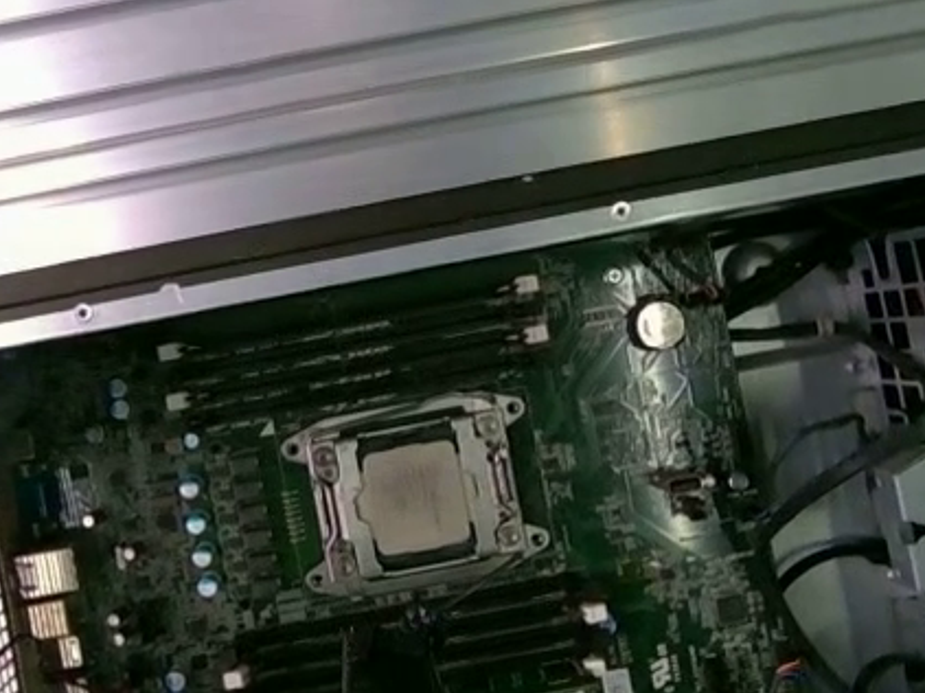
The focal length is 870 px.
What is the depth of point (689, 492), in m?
0.359
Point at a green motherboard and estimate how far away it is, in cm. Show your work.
Position in the image: (463, 444)
Endpoints: (33, 633), (757, 499)
Span in the image = √((757 − 33)² + (633 − 499)²) = 736 px
Physical span ≈ 30.6 cm
Distance = focal length × physical span ÷ span in the image = 870 × 30.6 ÷ 736 = 36.2 cm
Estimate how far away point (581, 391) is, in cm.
37.3
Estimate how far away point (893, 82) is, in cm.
39.2
